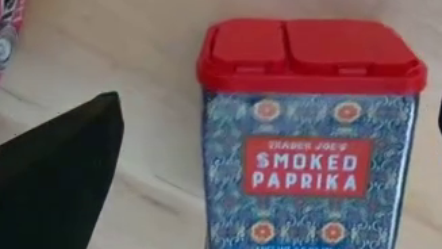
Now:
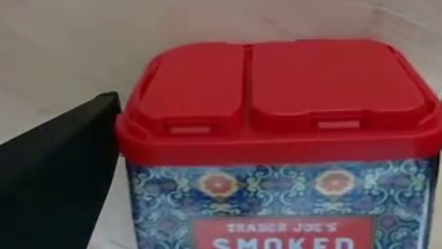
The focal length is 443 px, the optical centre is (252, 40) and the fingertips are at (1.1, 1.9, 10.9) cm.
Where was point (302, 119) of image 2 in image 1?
[327, 66]
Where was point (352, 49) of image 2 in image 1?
[361, 25]
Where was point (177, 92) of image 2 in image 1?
[239, 45]
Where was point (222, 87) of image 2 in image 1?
[270, 43]
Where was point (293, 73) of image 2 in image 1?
[319, 39]
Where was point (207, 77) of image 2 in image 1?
[257, 39]
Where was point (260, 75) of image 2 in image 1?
[296, 38]
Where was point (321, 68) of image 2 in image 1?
[338, 37]
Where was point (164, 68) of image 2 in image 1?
[223, 32]
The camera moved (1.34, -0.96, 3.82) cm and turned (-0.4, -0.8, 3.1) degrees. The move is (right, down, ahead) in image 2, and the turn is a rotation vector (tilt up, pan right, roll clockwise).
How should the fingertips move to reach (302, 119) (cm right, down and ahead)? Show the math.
Match in image 1: (327, 66)
Lens distortion: small
Without the rotation = (327, 66) rotated by (0.4, 0.8, -3.1) degrees = (335, 59)
Parallax in y = 59 − 119 = -60 px
Pixels from centre = 59 − 40 = 19 px
Depth = (focal length × move down − pixels from centre × move ahead) / parallax = (443 × (-0.96) − 19 × 3.82) / (-60) = (-425.28 − 72.58) / (-60) = -497.86 / (-60) = 8.3 cm
Right of the camera = (x − centre x) × depth / focal length = (302 − 252) × 8.3 / 443 = 0.9 cm
Down from the camera = (y − centre y) × depth / focal length = (119 − 40) × 8.3 / 443 = 1.5 cm
From the fingertips = (right, down, depth) − fingertips = (0.9, 1.5, 8.3) − (1.1, 1.9, 10.9) = (-0.2, -0.4, -2.6) cm
Would closing now pinch that exact spot? maybe
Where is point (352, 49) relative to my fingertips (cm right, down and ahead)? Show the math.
Match in image 1: (361, 25)
Lens distortion: small
Without the rotation = (361, 25) rotated by (0.4, 0.8, -3.1) degrees = (367, 16)
Parallax in y = 16 − 49 = -33 px
Pixels from centre = 16 − 40 = -24 px
Depth = (focal length × move down − pixels from centre × move ahead) / parallax = (443 × (-0.96) − (-24) × 3.82) / (-33) = (-425.28 − (-91.68)) / (-33) = -333.6 / (-33) = 10.1 cm
Right of the camera = (x − centre x) × depth / focal length = (352 − 252) × 10.1 / 443 = 2.3 cm
Down from the camera = (y − centre y) × depth / focal length = (49 − 40) × 10.1 / 443 = 0.2 cm
From the fingertips = (right, down, depth) − fingertips = (2.3, 0.2, 10.1) − (1.1, 1.9, 10.9) = (1.2, -1.7, -0.8) cm
Would closing now pinch that exact spot? no
